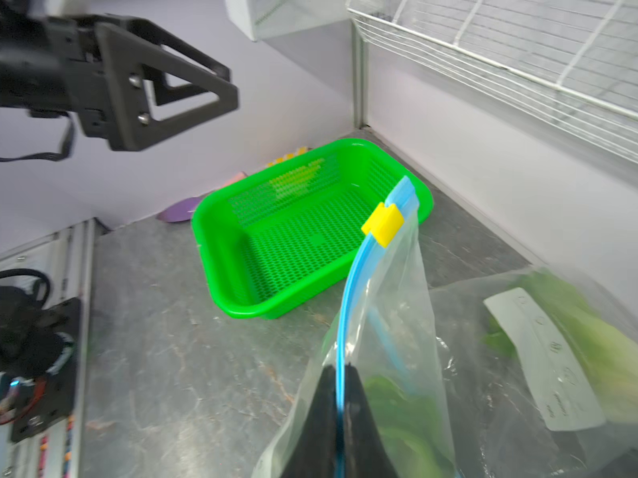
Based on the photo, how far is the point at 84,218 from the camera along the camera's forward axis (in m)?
0.63

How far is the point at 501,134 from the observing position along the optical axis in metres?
0.44

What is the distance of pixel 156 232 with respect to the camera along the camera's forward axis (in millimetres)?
605

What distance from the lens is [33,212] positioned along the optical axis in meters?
0.58

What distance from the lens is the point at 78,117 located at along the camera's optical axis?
6.33 inches

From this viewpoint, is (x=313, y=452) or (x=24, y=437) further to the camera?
(x=24, y=437)

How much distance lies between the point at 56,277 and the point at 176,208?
24.3 centimetres

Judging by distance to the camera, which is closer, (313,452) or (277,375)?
(313,452)

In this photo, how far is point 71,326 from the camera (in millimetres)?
482

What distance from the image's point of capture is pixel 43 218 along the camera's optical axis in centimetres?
59.9

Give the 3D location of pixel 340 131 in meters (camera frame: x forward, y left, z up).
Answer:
(0.795, -0.068, 0.300)

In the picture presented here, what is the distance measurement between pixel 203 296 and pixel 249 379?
0.17 metres

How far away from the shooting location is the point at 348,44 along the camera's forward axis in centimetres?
65.9

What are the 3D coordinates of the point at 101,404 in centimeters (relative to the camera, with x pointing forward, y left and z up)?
(40.6, 30.7, -21.8)

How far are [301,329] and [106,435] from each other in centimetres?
28.2

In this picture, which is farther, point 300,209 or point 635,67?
point 300,209

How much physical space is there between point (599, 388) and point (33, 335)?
0.70m

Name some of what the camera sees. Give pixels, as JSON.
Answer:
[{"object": "yellow slider", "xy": [382, 223]}, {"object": "zip-top bag", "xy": [389, 314]}]
